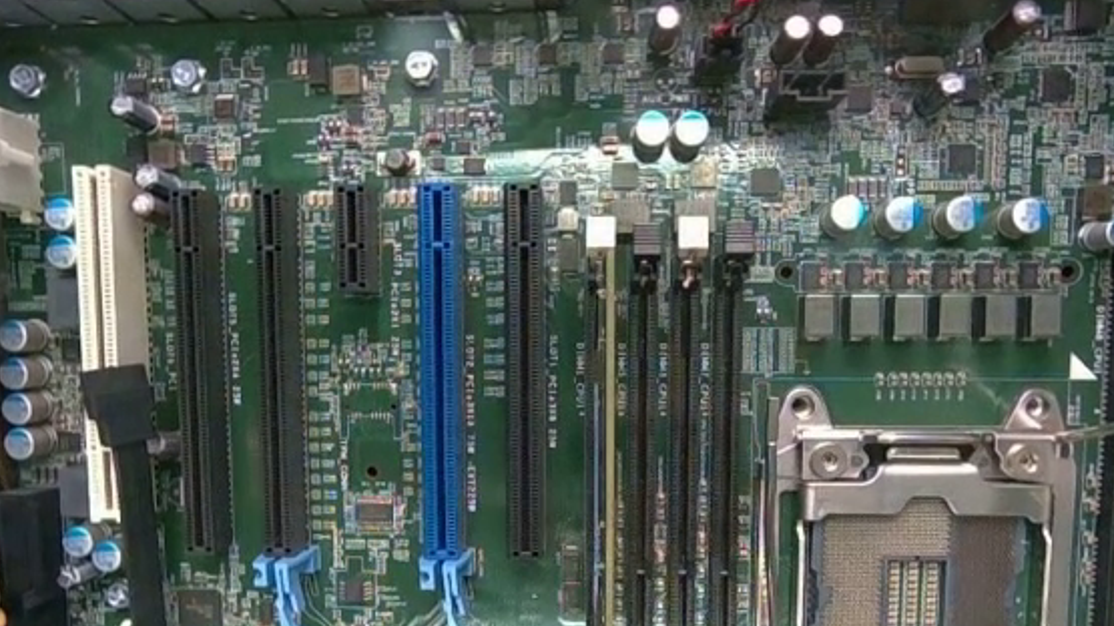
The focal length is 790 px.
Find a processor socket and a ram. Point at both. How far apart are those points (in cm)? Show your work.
Processor socket: at (918, 594), depth ≈ 19.3 cm
Ram: at (605, 458), depth ≈ 19.4 cm
Offset in the image plane ≈ 8.4 cm
Depth offset = 19.4 - 19.3 = 0.1 cm
Distance = √(offset in the image plane² + depth offset²) = √(8.4² + 0.1²) = 8.4 cm
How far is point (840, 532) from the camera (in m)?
0.192
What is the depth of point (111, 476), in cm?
19.0
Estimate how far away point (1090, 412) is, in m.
0.189
